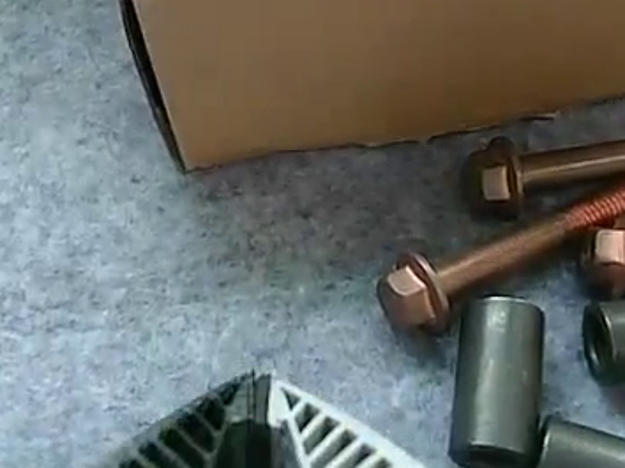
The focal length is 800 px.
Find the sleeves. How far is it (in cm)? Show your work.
Position in the image: (498, 382)
Edges: (456, 380), (541, 387)
Size in the image = √((541 − 456)² + (387 − 380)²) = 85 px
Physical size ≈ 1.6 cm
Depth = focal length × physical size / size in the image = 800 × 1.6 / 85 = 15.1 cm
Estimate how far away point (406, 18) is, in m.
0.160
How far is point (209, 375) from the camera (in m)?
0.174
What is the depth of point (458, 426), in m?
0.155
